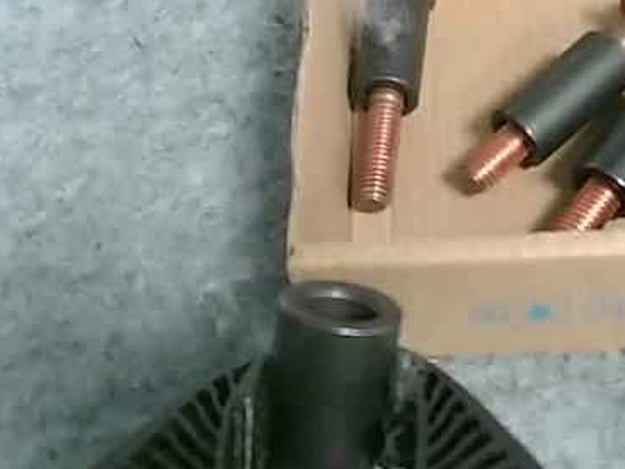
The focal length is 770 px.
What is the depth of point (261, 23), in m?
0.234
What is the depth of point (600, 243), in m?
0.127
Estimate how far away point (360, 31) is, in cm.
19.9
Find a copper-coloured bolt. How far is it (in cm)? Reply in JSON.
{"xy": [593, 70], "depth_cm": 18.4}
